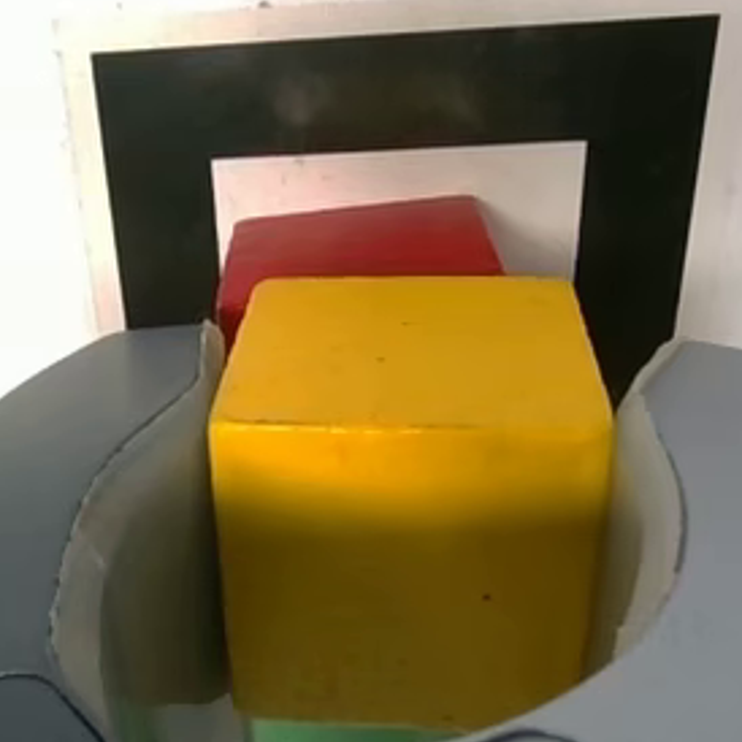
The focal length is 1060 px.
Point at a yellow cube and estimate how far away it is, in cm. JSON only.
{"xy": [410, 431], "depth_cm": 10.0}
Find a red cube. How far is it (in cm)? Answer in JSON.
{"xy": [423, 236], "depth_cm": 16.4}
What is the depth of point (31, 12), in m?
0.17
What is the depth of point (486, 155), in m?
0.17
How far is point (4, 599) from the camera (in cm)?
8.3
